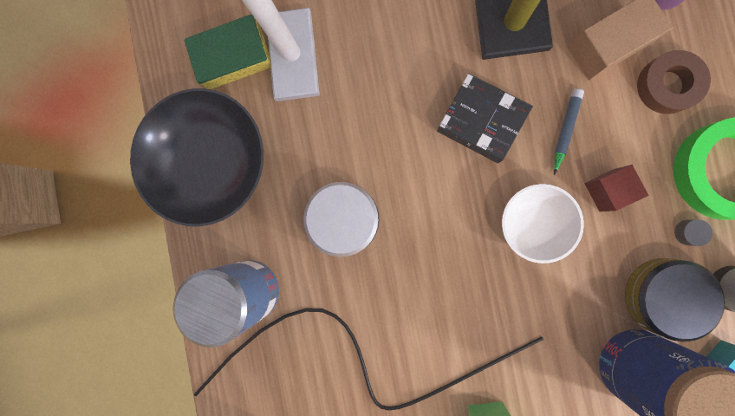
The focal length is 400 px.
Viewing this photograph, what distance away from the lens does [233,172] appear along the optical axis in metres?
0.497

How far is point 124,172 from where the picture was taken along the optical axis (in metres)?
1.349

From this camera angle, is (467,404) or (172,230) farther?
(172,230)

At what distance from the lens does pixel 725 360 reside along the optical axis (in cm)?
42.6

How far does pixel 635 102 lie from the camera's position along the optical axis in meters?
0.464

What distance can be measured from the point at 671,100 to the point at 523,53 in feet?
0.544

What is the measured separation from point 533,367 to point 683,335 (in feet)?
0.501

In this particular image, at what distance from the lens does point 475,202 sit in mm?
475

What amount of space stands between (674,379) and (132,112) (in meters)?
1.531

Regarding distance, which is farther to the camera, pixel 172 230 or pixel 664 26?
pixel 172 230

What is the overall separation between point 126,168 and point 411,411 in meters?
1.281

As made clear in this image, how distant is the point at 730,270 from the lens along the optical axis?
0.435m

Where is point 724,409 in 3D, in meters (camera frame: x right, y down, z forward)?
(0.291, 0.164, 0.329)

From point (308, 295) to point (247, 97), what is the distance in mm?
255

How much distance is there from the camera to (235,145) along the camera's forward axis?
498 mm

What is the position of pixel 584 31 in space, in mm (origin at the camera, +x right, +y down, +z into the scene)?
(231, -188, 430)

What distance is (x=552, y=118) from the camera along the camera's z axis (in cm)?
47.2

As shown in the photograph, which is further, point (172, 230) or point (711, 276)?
point (172, 230)

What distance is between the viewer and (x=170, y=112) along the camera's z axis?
483mm

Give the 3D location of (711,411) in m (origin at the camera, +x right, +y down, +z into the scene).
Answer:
(0.281, 0.166, 0.330)

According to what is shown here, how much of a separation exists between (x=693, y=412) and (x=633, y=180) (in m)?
0.219
